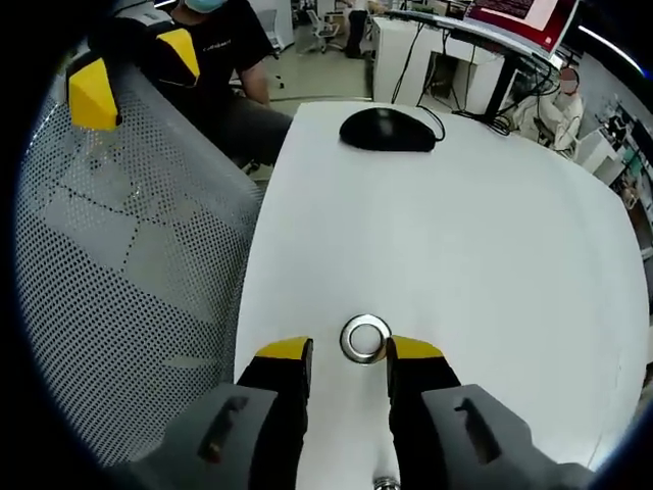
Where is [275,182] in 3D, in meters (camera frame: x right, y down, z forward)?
(-0.068, -0.062, 0.209)

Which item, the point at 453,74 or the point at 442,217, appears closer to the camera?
the point at 442,217

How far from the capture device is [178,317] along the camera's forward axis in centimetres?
12.4

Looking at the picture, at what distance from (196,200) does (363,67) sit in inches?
121.97

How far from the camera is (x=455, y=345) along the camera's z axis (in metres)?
0.14

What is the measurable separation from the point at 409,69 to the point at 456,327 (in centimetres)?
192.3

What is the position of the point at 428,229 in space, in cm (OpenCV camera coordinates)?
(7.6, -1.2, 18.0)

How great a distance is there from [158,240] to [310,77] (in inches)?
110.10

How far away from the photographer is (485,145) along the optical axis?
24.4 cm

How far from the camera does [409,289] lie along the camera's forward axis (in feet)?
0.52

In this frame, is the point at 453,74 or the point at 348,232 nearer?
the point at 348,232

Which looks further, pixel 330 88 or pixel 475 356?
pixel 330 88

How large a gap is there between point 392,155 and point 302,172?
101mm

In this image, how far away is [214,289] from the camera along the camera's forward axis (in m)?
0.16

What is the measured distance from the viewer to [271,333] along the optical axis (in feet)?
0.47

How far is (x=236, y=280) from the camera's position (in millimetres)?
185

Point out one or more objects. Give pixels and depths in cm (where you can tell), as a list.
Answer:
- black shirt [218, 51]
- black computer mouse [387, 130]: 21.0 cm
- metal washer [365, 338]: 14.1 cm
- white table [490, 235]: 17.7 cm

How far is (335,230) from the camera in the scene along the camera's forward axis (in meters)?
0.18
